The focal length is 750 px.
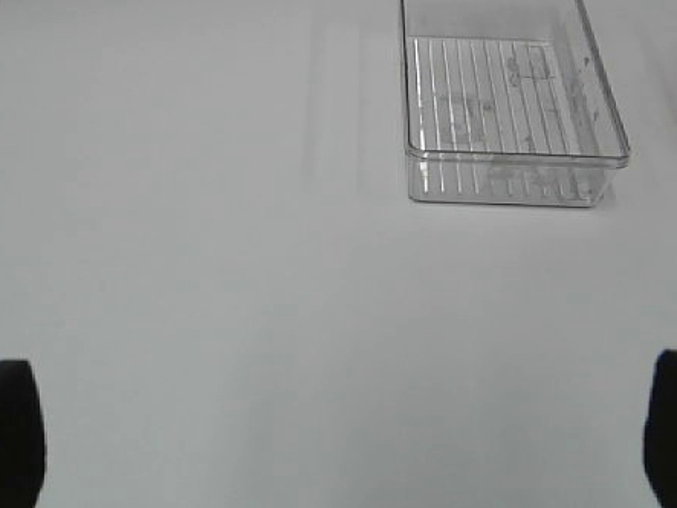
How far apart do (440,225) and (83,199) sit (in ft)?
0.725

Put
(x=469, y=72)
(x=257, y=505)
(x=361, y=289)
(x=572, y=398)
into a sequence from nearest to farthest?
(x=257, y=505), (x=572, y=398), (x=361, y=289), (x=469, y=72)

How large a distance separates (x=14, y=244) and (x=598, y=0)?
48.5 centimetres

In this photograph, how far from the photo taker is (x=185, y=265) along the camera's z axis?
43.9 cm

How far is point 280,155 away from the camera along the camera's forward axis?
0.496 m

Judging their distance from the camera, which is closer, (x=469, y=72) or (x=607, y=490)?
(x=607, y=490)

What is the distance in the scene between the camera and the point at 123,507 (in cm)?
35.3

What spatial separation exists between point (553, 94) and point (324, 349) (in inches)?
10.71

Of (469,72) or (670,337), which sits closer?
(670,337)

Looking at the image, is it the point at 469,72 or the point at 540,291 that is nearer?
the point at 540,291

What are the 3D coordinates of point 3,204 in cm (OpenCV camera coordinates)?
(-20.4, -3.1, 46.3)

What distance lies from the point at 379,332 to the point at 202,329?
0.096 m

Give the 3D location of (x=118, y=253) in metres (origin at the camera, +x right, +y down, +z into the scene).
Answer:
(-0.128, -0.001, 0.443)

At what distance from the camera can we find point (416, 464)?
36.9cm

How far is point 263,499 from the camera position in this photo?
0.357m

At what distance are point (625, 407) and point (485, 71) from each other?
0.275m

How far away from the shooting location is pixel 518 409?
388mm

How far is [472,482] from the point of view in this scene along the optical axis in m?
0.363

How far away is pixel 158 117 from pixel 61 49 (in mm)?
108

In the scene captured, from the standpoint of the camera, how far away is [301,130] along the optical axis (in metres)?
0.511

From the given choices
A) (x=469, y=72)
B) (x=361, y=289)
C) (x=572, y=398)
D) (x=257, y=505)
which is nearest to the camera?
(x=257, y=505)

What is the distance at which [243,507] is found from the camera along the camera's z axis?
354 mm

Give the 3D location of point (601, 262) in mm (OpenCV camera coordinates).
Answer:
(156, 5, 448)
